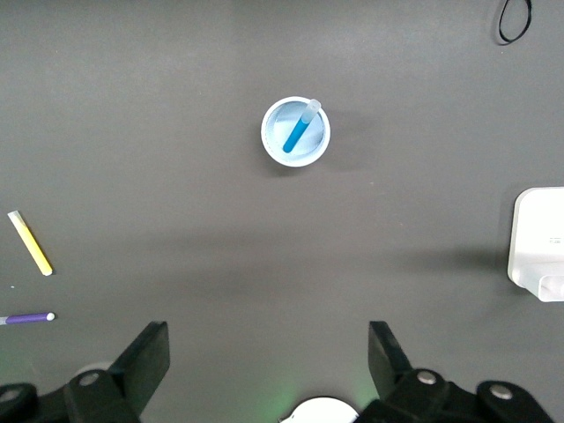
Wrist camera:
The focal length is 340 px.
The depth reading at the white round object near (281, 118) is 52.2cm.
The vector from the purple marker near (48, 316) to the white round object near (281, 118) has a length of 60.2cm.
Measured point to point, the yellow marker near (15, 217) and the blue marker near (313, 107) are 57.9cm apart.
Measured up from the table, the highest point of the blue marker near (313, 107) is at 11.0cm.
